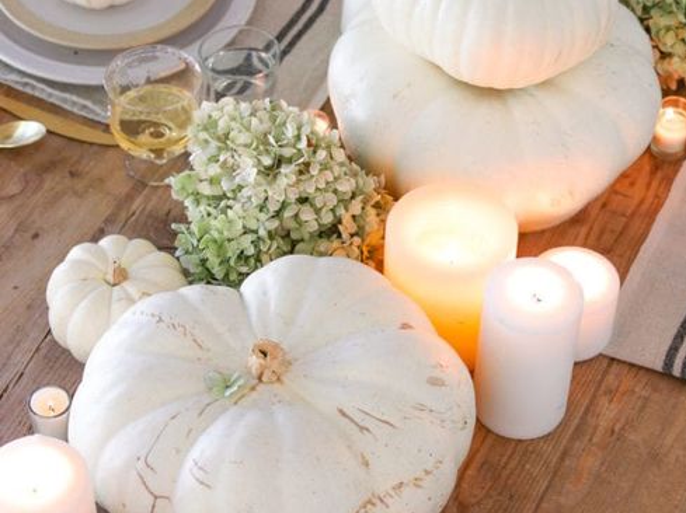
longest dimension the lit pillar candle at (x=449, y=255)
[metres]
~0.13 metres

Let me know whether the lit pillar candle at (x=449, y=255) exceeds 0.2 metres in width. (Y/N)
N

